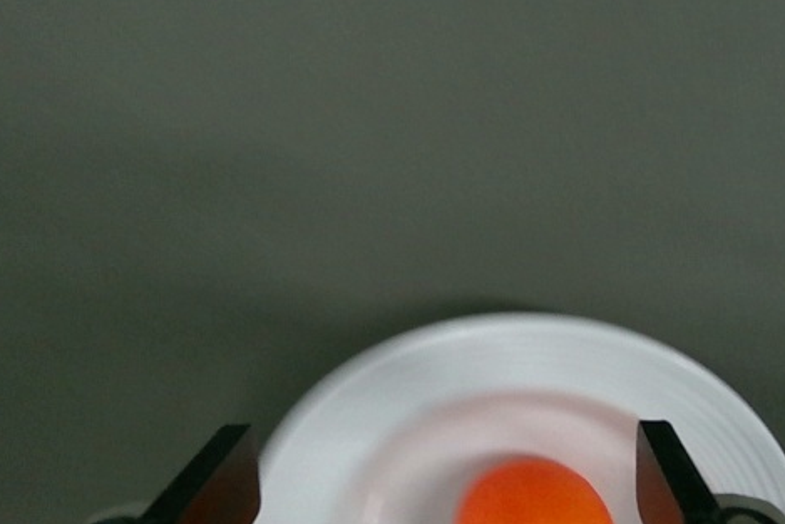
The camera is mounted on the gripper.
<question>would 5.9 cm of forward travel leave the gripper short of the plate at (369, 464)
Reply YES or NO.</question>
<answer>YES</answer>
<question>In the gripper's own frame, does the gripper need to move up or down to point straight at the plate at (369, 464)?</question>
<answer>down</answer>
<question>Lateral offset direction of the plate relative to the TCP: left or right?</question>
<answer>left</answer>
